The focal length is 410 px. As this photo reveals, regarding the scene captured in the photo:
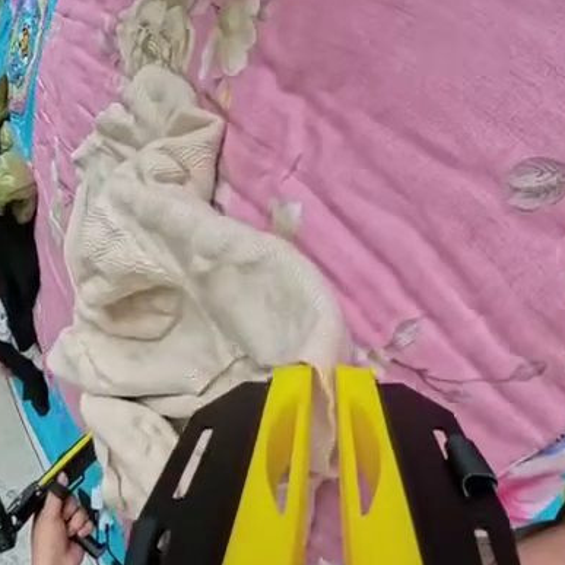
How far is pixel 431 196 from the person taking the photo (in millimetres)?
169

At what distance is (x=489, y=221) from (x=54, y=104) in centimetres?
58.9

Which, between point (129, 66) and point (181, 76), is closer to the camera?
point (181, 76)

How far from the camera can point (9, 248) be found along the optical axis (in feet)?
2.387

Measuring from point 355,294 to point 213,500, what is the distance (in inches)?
5.86

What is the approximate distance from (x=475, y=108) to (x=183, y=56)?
22.2 centimetres

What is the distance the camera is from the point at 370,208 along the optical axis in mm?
193

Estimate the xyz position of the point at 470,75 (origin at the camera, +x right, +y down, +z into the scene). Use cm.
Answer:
(7.2, -8.6, 14.5)

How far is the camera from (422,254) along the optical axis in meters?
0.176

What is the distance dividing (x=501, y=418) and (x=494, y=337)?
39mm

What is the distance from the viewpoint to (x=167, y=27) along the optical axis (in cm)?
29.8

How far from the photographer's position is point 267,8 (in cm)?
21.3

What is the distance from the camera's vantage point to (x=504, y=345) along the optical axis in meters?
0.155

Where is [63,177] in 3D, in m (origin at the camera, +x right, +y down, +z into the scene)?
(-0.296, -0.152, 0.517)

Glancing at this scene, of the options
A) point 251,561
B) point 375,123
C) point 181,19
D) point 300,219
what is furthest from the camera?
point 181,19

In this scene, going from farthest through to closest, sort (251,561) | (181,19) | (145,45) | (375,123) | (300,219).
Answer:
(145,45)
(181,19)
(300,219)
(375,123)
(251,561)

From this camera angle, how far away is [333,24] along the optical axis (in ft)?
0.610

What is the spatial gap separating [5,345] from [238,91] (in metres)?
1.008

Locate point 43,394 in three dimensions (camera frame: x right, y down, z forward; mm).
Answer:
(-653, 272, 976)

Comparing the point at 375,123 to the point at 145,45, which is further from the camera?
the point at 145,45

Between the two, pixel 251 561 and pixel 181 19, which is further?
pixel 181 19

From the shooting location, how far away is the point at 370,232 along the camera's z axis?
19.5 cm

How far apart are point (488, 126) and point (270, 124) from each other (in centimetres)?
12.4
